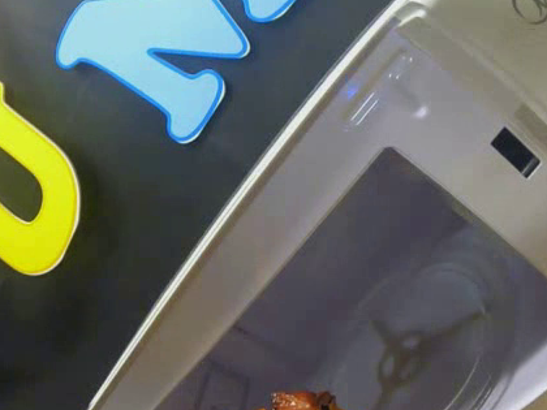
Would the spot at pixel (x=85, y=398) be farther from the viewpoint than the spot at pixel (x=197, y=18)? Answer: yes
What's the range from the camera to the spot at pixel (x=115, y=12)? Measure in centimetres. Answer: 50.5 cm
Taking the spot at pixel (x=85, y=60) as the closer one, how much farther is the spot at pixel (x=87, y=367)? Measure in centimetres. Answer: 10.2 cm
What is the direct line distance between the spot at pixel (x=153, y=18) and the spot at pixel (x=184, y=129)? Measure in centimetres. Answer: 18.2 cm
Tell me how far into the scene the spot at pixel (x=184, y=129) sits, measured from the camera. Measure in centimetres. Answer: 54.3 cm
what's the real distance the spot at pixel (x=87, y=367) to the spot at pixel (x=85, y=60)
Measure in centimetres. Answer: 56.3 cm
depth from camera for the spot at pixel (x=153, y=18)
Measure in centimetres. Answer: 50.3 cm
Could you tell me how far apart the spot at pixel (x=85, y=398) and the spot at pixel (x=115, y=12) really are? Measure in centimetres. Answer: 72.8 cm
